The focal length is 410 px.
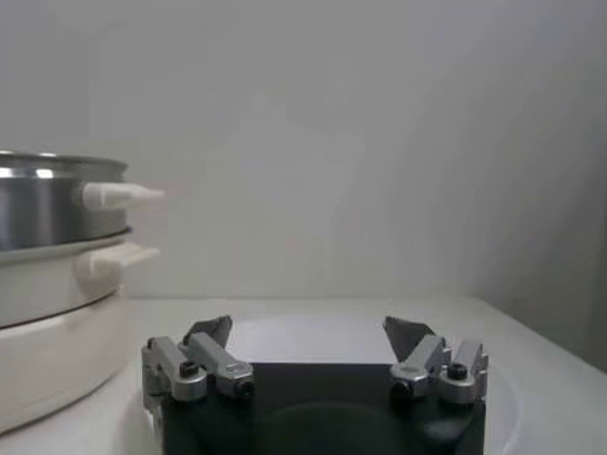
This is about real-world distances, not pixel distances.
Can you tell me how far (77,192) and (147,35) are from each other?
444mm

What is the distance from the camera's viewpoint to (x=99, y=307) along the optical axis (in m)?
0.371

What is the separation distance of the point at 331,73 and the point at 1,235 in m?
0.534

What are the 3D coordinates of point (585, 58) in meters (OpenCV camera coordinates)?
(0.459, -0.275, 0.682)

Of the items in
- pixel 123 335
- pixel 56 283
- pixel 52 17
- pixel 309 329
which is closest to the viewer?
pixel 56 283

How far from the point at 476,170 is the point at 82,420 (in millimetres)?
654

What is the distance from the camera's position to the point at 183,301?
691 millimetres

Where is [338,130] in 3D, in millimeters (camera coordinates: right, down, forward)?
(57, -161, 686)

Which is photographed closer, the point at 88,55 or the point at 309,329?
the point at 309,329

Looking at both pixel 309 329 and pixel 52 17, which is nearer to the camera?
pixel 309 329

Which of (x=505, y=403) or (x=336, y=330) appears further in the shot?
(x=336, y=330)

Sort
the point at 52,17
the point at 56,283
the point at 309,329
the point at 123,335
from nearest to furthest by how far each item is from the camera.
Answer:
the point at 56,283, the point at 123,335, the point at 309,329, the point at 52,17

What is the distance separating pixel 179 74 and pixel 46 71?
8.88 inches

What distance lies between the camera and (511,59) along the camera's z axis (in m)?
0.678

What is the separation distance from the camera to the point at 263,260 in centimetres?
71.0

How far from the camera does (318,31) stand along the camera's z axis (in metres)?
0.666

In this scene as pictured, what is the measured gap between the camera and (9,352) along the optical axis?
0.301 metres

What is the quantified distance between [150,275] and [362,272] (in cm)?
37.2

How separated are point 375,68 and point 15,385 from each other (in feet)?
2.065

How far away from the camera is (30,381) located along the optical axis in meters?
0.313

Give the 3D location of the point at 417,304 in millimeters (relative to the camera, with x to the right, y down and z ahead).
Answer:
(186, 127, 677)

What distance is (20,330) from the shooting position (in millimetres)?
307

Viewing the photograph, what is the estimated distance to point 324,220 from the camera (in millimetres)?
703
